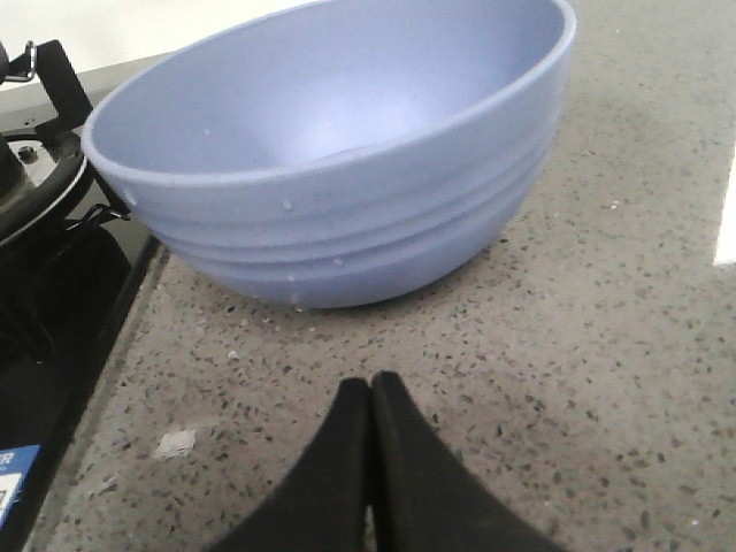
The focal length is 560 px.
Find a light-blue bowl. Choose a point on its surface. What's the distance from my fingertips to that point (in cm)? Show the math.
Where the fingertips would meet: at (375, 416), depth ≈ 11.7 cm
Light-blue bowl: at (288, 200), depth ≈ 12.5 cm
Ahead = object depth - fingertip depth = 12.5 - 11.7 = 0.8 cm
Right of the fingertips ≈ -1.9 cm
Down from the fingertips ≈ -4.6 cm
Distance = sqrt(ahead^2 + right^2 + down^2) = sqrt(0.8^2 + (-1.9)^2 + (-4.6)^2) = 5.0 cm
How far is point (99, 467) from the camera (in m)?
0.161
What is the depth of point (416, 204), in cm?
13.3
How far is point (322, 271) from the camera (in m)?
0.149
